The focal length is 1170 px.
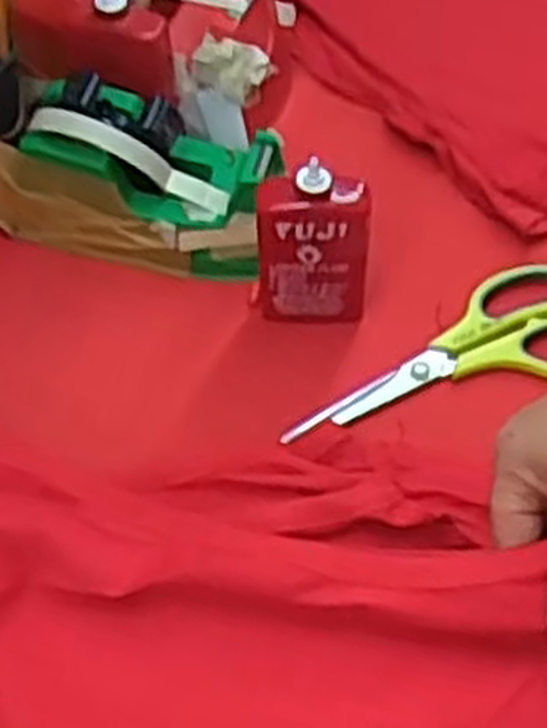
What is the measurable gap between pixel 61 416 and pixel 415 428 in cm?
18.9

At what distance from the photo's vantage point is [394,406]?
61.6cm

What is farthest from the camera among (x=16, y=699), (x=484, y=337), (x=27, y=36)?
(x=27, y=36)

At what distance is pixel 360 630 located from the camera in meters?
0.528

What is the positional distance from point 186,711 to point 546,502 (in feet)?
0.596

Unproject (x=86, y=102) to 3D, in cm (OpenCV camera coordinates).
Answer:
(-9.8, -13.7, 62.3)

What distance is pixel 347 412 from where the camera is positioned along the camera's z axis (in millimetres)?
610

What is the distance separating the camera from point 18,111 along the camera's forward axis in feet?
2.100

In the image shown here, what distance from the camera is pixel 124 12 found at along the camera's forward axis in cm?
63.0

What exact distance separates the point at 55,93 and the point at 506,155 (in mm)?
264

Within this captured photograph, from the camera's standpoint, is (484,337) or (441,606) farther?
(484,337)

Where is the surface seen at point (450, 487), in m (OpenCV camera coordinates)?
(0.087, 0.061, 0.571)

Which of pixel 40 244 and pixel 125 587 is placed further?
pixel 40 244

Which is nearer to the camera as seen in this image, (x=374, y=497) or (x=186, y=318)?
(x=374, y=497)

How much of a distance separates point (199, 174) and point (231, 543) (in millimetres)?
227

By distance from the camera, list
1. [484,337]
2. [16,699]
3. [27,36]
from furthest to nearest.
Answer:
[27,36], [484,337], [16,699]

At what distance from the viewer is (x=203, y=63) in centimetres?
66.5

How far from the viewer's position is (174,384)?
642 mm

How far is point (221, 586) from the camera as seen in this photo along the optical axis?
0.524 metres

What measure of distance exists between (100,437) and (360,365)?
0.146 meters

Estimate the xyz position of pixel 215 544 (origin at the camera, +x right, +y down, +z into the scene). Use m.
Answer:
(-0.026, 0.082, 0.532)

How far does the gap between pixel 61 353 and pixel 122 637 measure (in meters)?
0.188

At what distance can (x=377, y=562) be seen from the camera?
0.519 m
